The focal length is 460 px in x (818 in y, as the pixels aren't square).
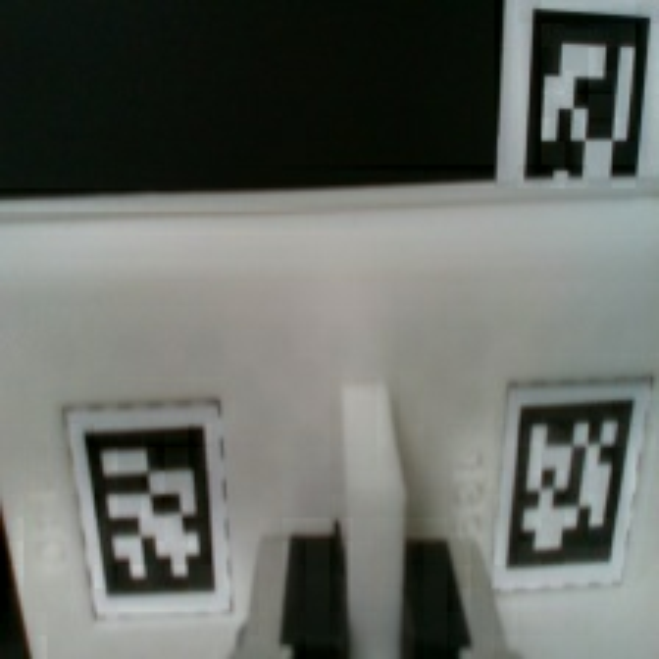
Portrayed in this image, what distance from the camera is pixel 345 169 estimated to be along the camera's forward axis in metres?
0.144

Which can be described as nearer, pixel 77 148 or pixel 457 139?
pixel 77 148

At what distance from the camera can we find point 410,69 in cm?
14.5

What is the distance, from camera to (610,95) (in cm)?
15.0

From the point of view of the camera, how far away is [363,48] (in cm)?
14.1

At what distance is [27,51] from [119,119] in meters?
0.023

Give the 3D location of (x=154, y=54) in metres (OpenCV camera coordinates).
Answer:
(-0.049, -0.042, 0.128)

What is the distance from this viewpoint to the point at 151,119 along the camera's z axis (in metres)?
0.130

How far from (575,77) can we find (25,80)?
15.9cm

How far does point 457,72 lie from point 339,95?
0.127ft

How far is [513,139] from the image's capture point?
0.482 feet

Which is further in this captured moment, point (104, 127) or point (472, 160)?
point (472, 160)

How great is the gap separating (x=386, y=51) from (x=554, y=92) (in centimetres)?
5.3

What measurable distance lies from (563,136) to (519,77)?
0.061 feet

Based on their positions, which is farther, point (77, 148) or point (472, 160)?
point (472, 160)

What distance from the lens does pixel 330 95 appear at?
0.141 metres

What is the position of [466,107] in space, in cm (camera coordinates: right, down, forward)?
(4.3, -3.9, 15.1)

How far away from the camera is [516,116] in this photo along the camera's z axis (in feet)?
0.479

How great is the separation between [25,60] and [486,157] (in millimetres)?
135

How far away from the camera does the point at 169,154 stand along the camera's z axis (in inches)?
5.21

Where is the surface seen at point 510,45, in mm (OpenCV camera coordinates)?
(54, -48, 143)
